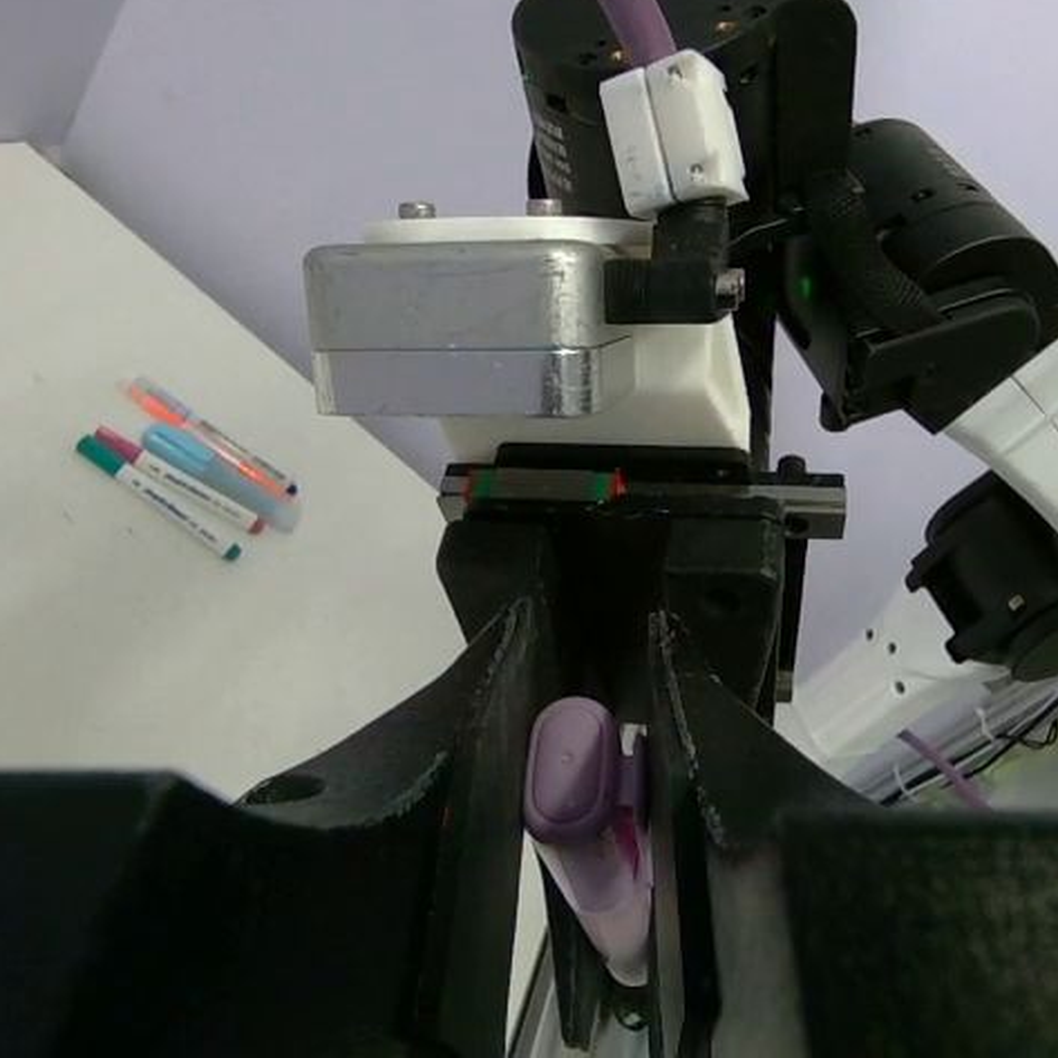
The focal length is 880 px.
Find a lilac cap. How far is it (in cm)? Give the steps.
Position in the image: (571, 777)
Edge pixels: (565, 843), (580, 699)
Size in pixels = sqrt((580 - 565)^2 + (843 - 699)^2) = 145 px
True size: about 2.2 cm
Distance = focal length * true size / size in pixels = 880 * 2.2 / 145 = 13.4 cm
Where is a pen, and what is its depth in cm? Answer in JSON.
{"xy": [88, 448], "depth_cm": 57.4}
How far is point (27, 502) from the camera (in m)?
0.524
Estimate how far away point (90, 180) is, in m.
0.789
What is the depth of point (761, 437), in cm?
22.3
